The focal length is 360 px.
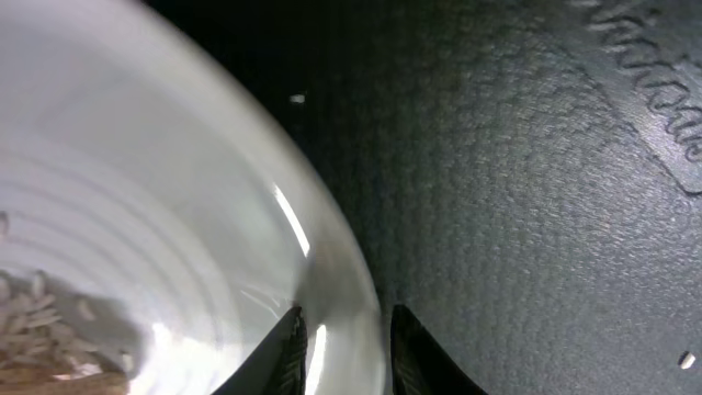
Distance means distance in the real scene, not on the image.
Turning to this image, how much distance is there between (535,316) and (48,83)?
0.446 feet

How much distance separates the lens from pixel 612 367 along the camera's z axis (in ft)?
0.38

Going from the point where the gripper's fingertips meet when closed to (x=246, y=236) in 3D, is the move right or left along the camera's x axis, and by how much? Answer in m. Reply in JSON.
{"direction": "left", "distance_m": 0.025}

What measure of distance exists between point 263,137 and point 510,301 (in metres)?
0.08

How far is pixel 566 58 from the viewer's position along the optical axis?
7.8cm

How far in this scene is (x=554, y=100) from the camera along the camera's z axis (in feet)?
0.27

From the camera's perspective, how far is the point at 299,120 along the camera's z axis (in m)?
0.08

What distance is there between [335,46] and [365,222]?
0.04 meters

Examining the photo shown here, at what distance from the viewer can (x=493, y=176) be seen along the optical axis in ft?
0.29

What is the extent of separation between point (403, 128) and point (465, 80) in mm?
17

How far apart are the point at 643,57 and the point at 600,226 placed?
0.04m

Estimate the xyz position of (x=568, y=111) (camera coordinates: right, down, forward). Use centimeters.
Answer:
(5.0, -2.0, 8.2)

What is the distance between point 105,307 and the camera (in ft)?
0.31

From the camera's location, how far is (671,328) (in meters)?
0.11

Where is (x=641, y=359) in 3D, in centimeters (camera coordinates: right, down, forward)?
(9.5, 5.3, 11.6)

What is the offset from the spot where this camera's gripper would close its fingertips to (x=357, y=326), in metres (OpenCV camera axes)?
(0.002, 0.002, 0.005)

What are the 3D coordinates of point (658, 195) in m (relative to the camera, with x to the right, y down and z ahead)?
(0.081, -0.001, 0.093)

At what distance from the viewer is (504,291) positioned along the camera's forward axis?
102 mm

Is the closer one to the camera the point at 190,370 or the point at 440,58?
the point at 440,58

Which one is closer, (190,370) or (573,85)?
(573,85)

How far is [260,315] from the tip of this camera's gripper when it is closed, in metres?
0.02

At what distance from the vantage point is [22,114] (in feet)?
0.25

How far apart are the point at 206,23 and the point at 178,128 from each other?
0.90 inches
